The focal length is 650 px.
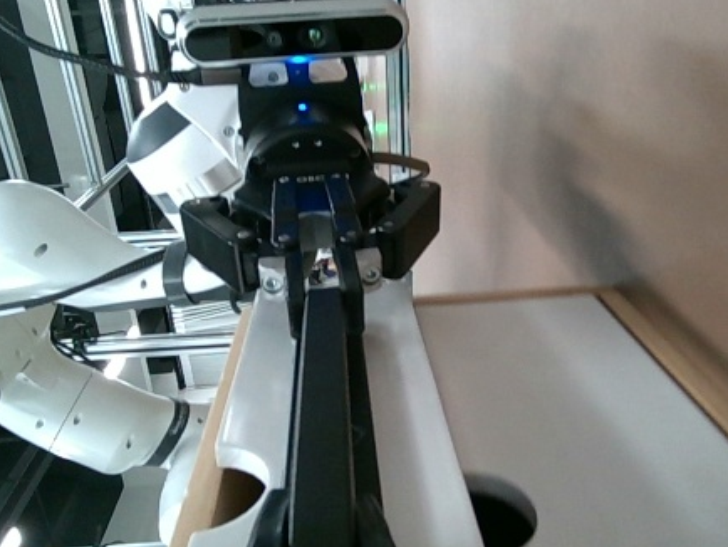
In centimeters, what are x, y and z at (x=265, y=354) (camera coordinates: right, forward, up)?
(-3.8, 25.4, -3.2)

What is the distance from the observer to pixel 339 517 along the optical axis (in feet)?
0.435

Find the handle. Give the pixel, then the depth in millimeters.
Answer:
(324, 393), 174 millimeters

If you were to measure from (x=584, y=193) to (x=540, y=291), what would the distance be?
83 millimetres

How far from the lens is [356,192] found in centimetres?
30.5

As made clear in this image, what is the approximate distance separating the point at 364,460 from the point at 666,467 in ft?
0.348

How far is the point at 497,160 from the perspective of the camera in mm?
620

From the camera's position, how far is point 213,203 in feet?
1.051

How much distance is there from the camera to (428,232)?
0.308 metres

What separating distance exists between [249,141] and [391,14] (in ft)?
0.304

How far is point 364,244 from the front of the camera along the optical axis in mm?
269

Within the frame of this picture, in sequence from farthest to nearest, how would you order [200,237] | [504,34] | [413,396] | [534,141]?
[504,34]
[534,141]
[200,237]
[413,396]

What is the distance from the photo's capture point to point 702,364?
0.268 metres

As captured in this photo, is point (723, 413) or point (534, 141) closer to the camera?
point (723, 413)

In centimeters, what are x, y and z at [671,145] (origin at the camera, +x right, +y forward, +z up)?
(13.6, 28.5, 5.7)

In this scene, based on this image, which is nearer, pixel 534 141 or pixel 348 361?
pixel 348 361

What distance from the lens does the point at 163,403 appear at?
0.764m

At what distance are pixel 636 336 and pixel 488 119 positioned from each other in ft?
1.258
